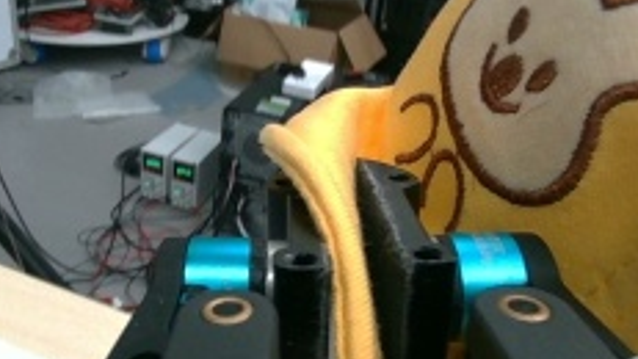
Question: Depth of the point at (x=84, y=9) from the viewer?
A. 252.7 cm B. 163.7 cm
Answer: A

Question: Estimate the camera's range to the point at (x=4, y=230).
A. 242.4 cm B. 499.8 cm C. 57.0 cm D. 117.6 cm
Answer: D

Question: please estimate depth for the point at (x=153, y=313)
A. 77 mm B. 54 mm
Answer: A

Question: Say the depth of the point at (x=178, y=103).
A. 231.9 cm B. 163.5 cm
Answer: A

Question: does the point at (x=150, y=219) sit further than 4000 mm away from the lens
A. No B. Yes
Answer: A

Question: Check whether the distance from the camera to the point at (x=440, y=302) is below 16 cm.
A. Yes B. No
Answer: A

